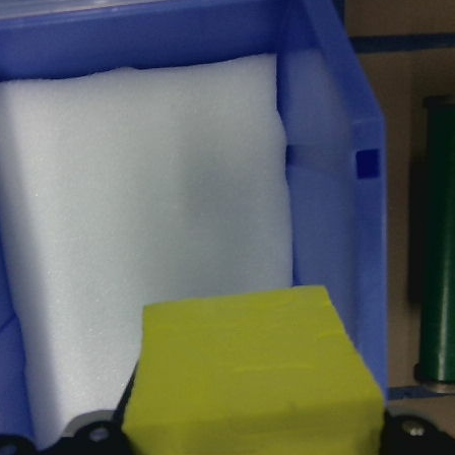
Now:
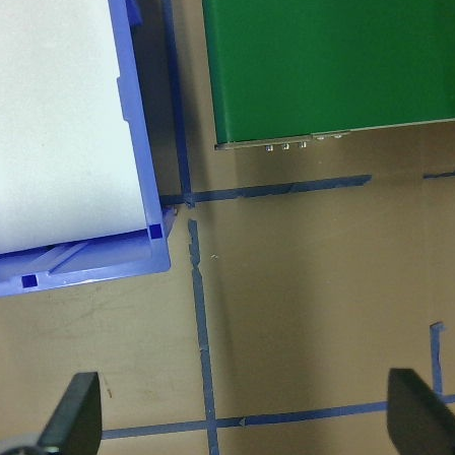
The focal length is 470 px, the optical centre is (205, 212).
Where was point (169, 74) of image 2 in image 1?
hidden
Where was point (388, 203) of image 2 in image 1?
out of view
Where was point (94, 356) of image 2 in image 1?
out of view
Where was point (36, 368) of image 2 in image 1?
out of view
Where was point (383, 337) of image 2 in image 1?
out of view
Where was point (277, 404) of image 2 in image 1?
out of view
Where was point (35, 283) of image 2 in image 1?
out of view
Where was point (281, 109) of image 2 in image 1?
out of view
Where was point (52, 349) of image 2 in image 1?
out of view
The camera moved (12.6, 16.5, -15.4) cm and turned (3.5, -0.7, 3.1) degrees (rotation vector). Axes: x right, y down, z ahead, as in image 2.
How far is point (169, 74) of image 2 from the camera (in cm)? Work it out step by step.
Match in image 1: hidden, so can't triangulate
Estimated depth ≈ 46.3 cm
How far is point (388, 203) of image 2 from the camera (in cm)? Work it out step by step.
Match in image 1: out of view, so can't triangulate
Estimated depth ≈ 47.5 cm
